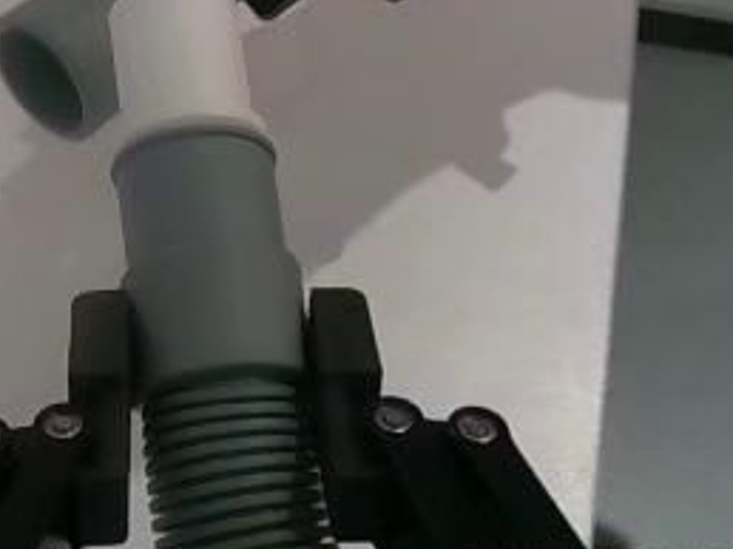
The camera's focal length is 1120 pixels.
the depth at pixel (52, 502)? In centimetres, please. 13.7 cm
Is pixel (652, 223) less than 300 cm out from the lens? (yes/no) Yes
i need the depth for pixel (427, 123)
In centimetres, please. 32.5 cm
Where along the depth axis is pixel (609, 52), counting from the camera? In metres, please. 0.343 m
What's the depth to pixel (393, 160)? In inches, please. 12.6 in
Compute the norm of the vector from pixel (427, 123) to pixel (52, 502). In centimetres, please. 20.9 cm
